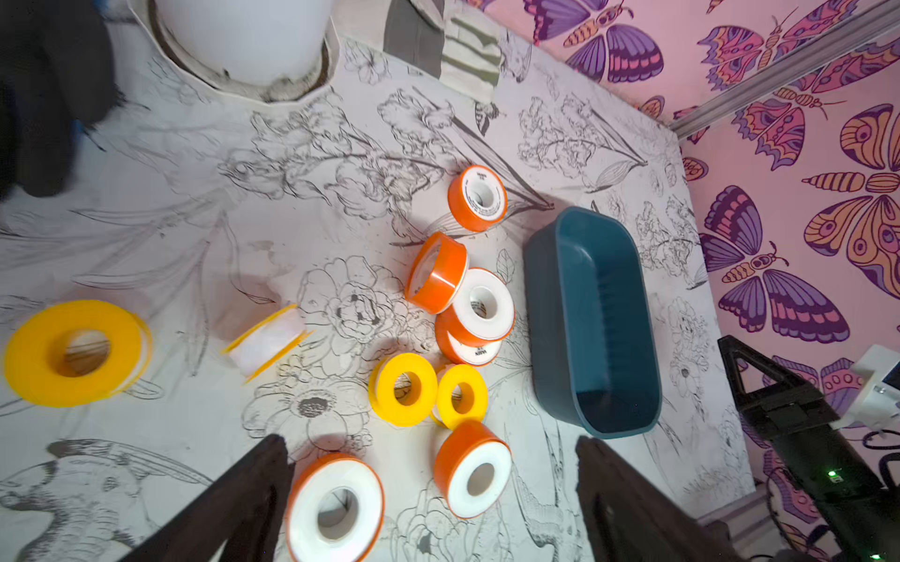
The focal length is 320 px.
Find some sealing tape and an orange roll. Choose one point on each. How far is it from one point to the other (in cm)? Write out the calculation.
Sealing tape: pixel (61, 383), depth ≈ 18.1 cm
Orange roll: pixel (476, 195), depth ≈ 38.0 cm
Gap in the image plane ≈ 30.3 cm
Depth gap = 38.0 - 18.1 = 19.9 cm
Straight-line distance = sqrt(gap in the image plane^2 + depth gap^2) = sqrt(30.3^2 + 19.9^2) = 36.3 cm
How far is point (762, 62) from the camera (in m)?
0.600
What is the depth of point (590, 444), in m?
0.091
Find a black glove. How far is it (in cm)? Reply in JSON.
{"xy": [76, 65], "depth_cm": 21.3}
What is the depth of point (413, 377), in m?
0.295
